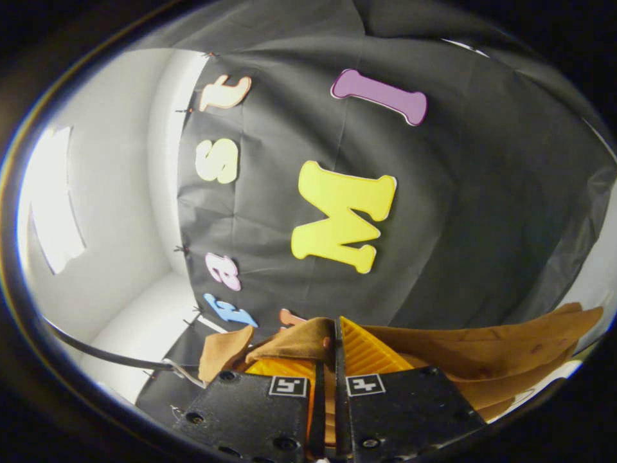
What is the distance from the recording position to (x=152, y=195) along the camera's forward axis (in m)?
1.53

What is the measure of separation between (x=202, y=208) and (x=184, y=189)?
164mm

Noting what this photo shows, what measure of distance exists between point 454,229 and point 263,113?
0.73 m

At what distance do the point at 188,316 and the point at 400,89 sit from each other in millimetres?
1662

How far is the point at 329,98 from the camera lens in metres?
0.49

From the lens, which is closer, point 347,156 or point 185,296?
point 347,156

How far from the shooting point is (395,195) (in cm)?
52.5

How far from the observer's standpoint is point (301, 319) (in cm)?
76.9

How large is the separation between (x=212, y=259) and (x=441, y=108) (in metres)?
1.07

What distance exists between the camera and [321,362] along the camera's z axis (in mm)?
86

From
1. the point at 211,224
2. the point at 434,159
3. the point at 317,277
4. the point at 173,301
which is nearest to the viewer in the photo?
the point at 434,159

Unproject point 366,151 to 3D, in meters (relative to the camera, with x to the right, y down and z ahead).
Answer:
(0.155, -0.253, 0.517)

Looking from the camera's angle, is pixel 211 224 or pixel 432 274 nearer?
pixel 432 274

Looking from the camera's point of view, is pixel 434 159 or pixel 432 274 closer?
pixel 434 159

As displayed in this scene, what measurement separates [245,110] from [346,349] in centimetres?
79.4

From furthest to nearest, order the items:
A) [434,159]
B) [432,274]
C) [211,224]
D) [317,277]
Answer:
1. [211,224]
2. [317,277]
3. [432,274]
4. [434,159]

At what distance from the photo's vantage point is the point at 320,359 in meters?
0.09

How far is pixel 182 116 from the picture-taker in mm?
728

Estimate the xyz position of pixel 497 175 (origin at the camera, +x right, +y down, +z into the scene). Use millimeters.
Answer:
(561, -201, 403)

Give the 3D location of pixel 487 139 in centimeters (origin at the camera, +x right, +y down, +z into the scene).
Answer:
(52.3, -32.3, 37.7)

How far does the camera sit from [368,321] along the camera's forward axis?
680mm

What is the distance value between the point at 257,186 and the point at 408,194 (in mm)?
478

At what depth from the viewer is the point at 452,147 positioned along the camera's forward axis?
0.43 meters
